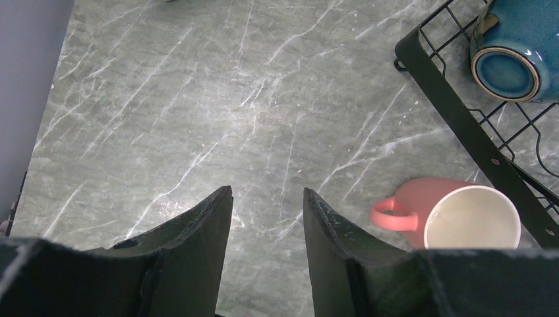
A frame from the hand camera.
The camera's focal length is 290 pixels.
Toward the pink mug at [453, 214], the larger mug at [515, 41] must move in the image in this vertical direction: down.
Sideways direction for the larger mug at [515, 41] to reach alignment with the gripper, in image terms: left.
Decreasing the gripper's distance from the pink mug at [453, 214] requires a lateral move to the right.
